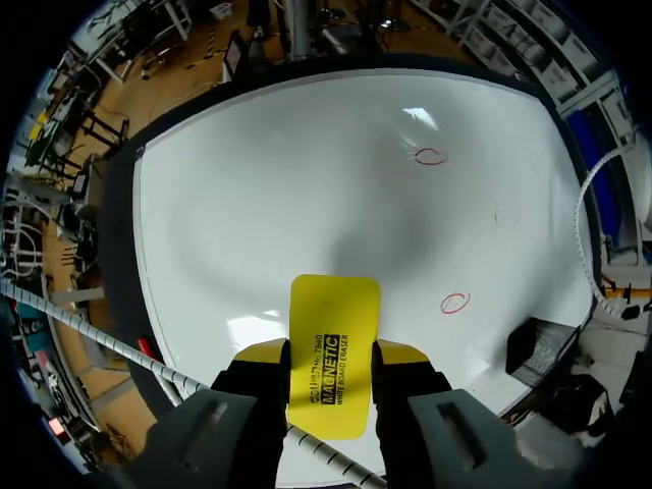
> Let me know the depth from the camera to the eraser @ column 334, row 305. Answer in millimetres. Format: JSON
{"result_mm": 100}
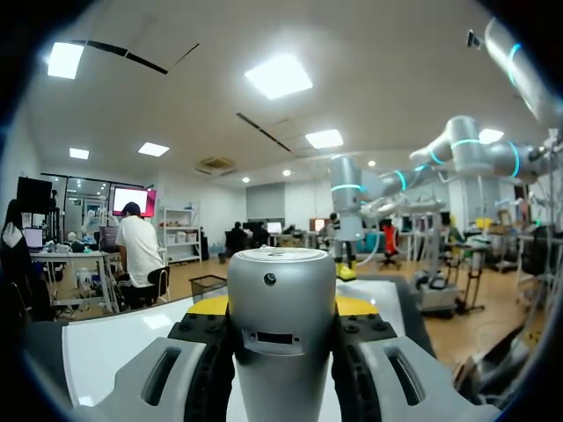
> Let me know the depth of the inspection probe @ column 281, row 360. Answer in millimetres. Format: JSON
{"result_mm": 63}
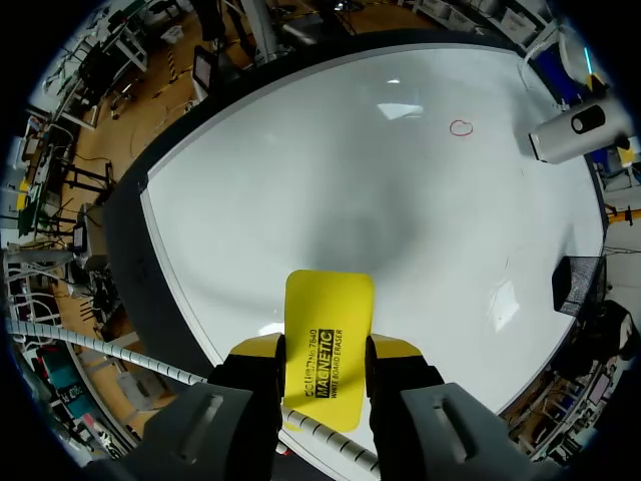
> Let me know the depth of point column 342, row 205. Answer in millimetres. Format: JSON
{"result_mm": 183}
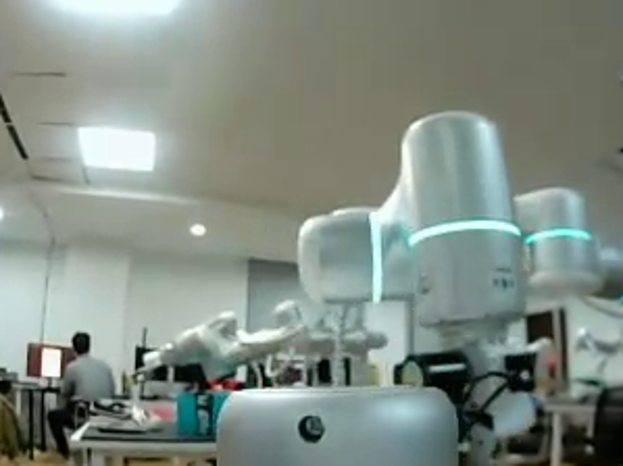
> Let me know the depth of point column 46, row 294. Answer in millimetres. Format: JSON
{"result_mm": 4401}
